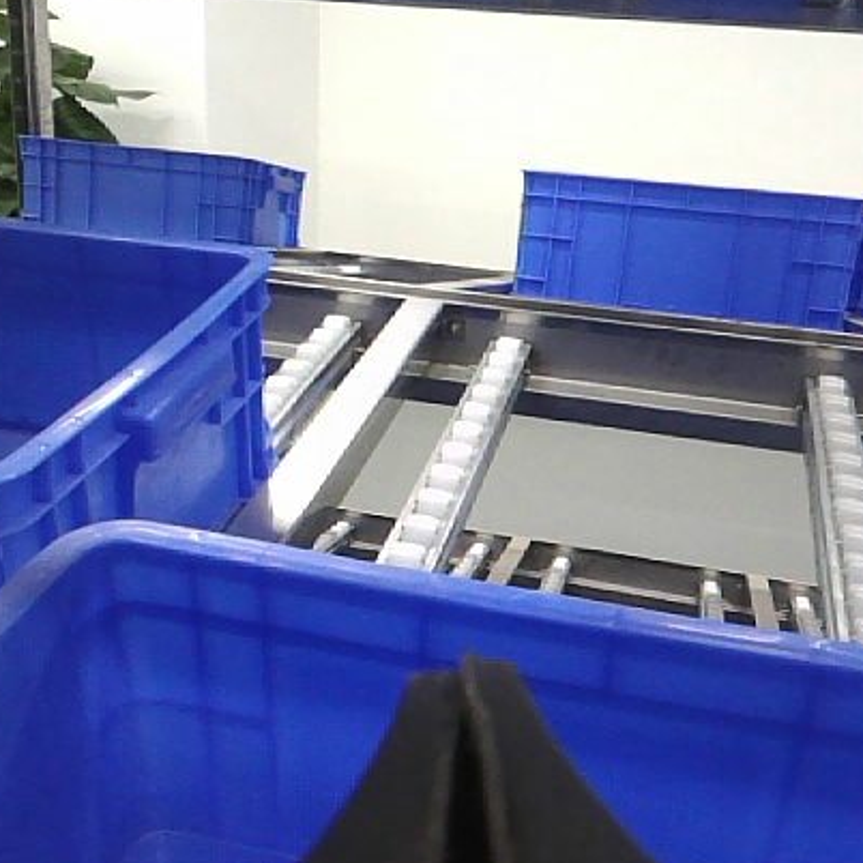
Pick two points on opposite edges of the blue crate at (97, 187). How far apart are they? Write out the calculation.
Physical size ≈ 49.0 cm
Edges: (24, 180), (300, 207)
Size in the image = √((300 - 24)² + (207 - 180)²) = 277 px
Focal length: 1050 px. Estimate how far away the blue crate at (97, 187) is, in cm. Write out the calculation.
Depth = focal length · physical size / size in the image = 1050 · 49.0 / 277 = 185.7 cm
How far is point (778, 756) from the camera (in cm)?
38.6
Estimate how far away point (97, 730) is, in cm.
43.7
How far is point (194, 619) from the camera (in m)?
0.423
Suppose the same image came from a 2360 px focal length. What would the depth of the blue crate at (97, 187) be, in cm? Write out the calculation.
Depth = focal length · physical size / size in the image = 2360 · 49.0 / 277 = 417.5 cm
